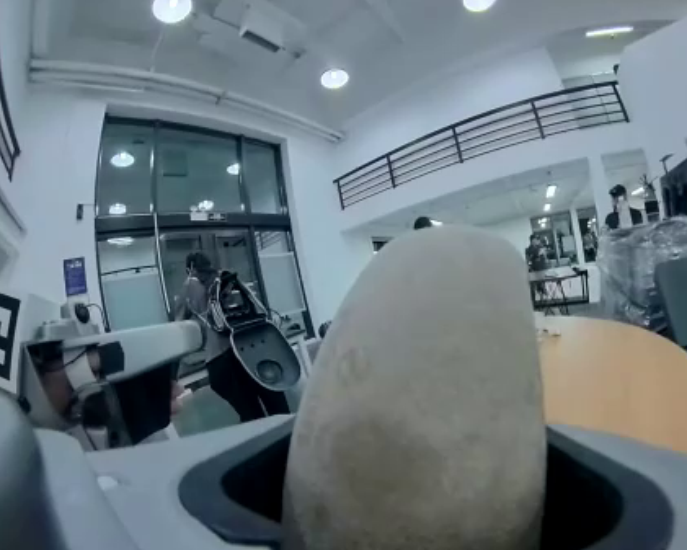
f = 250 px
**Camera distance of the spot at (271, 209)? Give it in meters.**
5.154

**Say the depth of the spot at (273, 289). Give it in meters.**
4.747

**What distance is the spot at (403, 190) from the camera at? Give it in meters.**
4.713

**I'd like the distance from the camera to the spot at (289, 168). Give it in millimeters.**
5032

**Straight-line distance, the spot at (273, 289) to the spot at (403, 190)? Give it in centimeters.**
316.2

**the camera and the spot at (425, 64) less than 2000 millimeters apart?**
no

